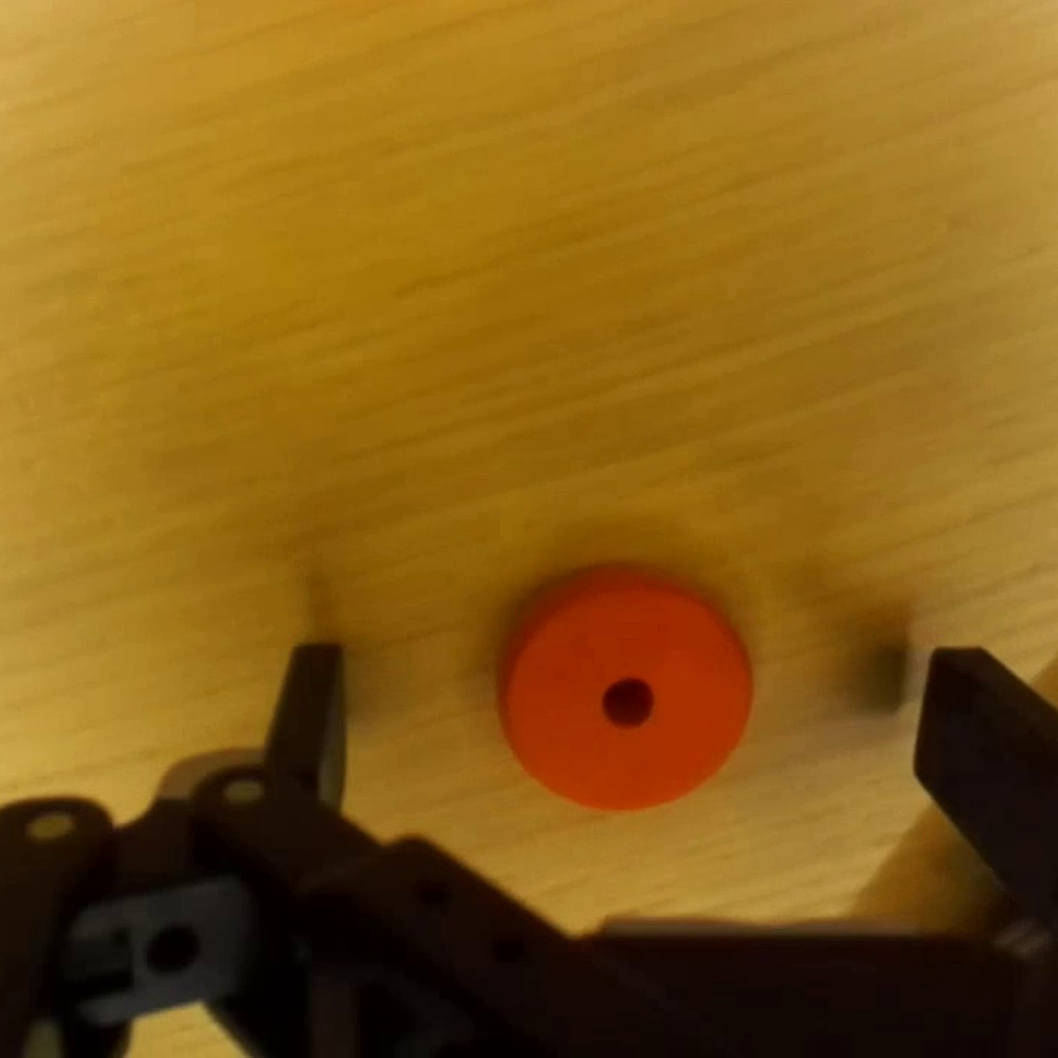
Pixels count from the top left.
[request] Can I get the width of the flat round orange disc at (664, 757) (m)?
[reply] Approximately 0.036 m.
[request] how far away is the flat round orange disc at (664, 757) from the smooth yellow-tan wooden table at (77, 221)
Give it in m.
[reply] Approximately 0.110 m.
